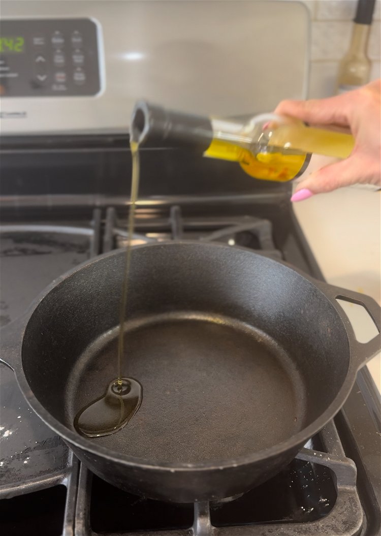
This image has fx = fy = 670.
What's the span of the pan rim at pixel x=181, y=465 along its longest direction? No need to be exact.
23 cm
